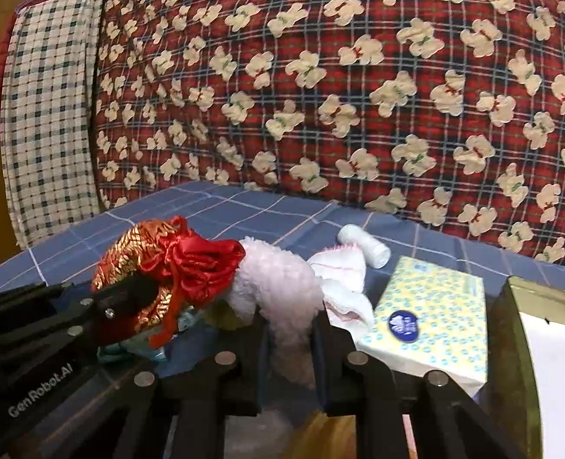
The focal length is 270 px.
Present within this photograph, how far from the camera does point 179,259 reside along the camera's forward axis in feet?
0.419

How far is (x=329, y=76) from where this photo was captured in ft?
1.300

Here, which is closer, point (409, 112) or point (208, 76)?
point (409, 112)

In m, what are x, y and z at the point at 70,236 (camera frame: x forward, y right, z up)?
(0.351, -0.364, -0.009)

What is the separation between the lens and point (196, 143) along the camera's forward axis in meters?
0.619

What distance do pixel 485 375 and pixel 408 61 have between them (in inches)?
16.86

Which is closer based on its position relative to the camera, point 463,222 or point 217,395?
point 217,395

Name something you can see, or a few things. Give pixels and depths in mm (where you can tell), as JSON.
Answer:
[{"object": "open tin box", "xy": [514, 299]}, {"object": "white roll", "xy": [365, 245]}, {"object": "yellow dotted tissue pack", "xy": [432, 316], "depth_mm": 158}, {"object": "white fluffy plush", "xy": [280, 277], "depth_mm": 103}, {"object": "pouch", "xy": [141, 264], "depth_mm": 125}, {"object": "pink-trimmed white cloth", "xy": [341, 277], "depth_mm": 174}]

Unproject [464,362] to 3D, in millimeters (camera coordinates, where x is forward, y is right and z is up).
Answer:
(120, 112, -81)

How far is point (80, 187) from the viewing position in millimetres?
756

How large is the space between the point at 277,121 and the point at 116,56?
68.4cm

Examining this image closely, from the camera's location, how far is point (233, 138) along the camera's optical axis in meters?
0.543

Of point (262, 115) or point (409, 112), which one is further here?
point (262, 115)

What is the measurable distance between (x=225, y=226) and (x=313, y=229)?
5.33 inches

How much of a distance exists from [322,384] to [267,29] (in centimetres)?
54.2

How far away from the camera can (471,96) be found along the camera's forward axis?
12.14 inches

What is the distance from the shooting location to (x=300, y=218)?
17.32 inches

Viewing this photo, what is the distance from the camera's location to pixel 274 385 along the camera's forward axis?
16.8cm
